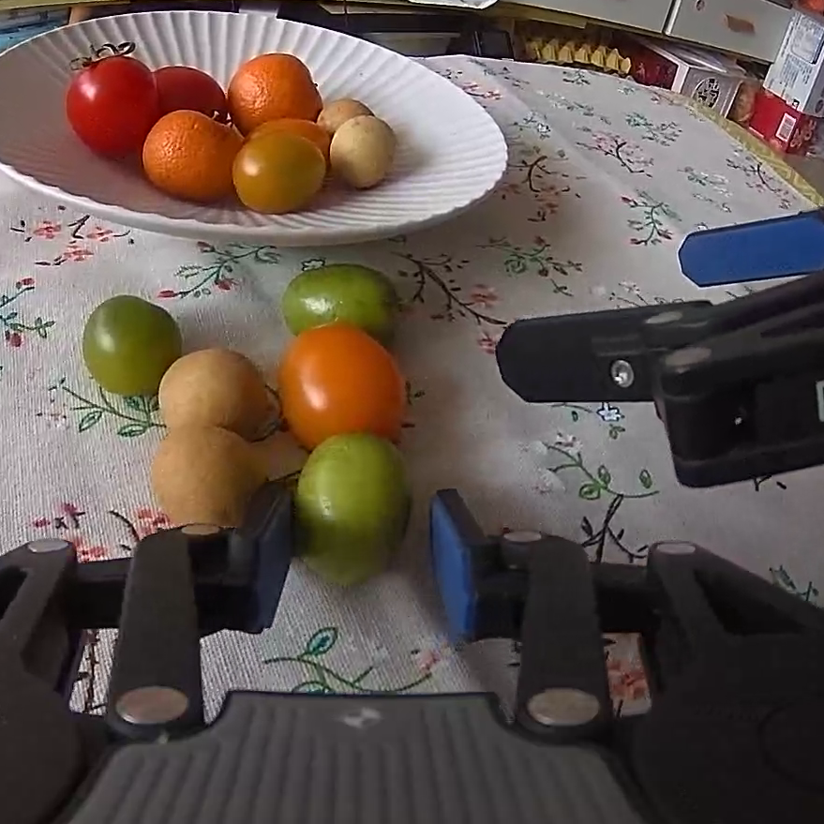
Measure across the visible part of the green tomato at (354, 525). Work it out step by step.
Physical size ≈ 3.3 cm
Opposite edges: (344, 435), (361, 583)
Apparent size = √((361 - 344)² + (583 - 435)²) = 149 px
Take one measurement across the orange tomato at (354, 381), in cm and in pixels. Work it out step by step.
Physical size ≈ 3.2 cm
Opposite edges: (277, 391), (402, 376)
Apparent size = √((402 - 277)² + (391 - 376)²) = 126 px
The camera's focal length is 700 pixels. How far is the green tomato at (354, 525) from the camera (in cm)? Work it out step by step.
Distance = focal length × physical size / apparent size = 700 × 3.3 / 149 = 15.5 cm
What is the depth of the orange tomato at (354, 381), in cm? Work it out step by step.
Distance = focal length × physical size / apparent size = 700 × 3.2 / 126 = 17.8 cm
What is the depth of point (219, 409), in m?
0.166
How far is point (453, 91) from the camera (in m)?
0.299
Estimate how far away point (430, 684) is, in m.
0.136
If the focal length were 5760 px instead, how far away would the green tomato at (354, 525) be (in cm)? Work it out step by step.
Distance = focal length × physical size / apparent size = 5760 × 3.3 / 149 = 127.6 cm
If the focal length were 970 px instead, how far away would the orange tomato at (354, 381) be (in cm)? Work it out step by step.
Distance = focal length × physical size / apparent size = 970 × 3.2 / 126 = 24.6 cm
